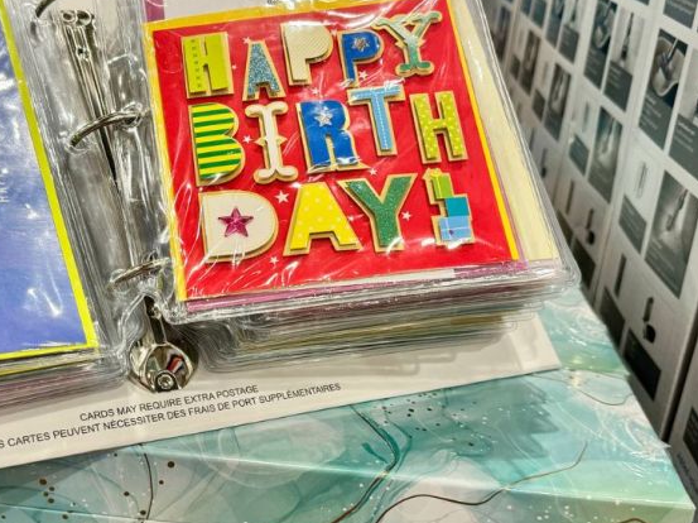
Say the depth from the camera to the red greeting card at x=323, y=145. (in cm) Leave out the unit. 56
